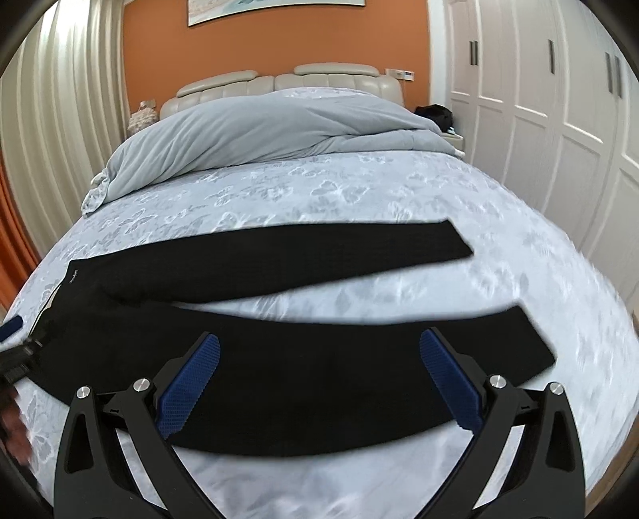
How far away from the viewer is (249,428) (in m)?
0.188

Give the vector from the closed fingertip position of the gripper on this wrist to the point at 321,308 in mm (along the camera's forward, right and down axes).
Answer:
(185, 3, 26)

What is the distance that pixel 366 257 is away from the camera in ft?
1.235

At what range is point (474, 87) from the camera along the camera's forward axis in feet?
4.044

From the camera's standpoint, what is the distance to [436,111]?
5.167 ft

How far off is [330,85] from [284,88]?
31.3cm

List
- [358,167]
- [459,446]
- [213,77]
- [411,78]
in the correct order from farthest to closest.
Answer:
[411,78]
[213,77]
[358,167]
[459,446]

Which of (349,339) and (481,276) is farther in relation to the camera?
(481,276)

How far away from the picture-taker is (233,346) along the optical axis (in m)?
0.262

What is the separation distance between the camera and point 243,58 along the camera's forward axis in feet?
4.462

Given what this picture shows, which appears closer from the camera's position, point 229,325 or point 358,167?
point 229,325

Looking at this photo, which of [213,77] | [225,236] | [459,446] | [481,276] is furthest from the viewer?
[213,77]

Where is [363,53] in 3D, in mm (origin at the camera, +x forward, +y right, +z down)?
(1417, 360, -1637)

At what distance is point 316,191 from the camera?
0.616 metres

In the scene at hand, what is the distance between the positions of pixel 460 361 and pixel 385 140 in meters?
1.043

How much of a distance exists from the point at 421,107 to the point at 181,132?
6.187 ft

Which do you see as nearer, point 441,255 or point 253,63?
point 441,255

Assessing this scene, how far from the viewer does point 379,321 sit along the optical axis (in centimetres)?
28.8

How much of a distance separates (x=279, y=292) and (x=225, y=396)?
164 millimetres

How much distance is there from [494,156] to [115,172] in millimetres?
2192

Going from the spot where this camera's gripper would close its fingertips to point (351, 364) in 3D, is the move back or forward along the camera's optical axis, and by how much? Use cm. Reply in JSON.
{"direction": "forward", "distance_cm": 11.2}

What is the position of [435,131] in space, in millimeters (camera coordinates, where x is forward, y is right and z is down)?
(1065, 625, -678)

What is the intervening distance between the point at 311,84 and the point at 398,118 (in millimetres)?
792

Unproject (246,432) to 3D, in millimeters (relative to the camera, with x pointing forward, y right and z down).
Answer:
(184, -68, 165)

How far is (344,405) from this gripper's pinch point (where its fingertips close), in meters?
0.133

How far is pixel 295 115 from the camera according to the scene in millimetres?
788

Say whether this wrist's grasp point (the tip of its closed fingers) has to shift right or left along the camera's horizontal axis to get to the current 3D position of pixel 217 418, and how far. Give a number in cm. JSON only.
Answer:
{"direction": "left", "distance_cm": 10.1}
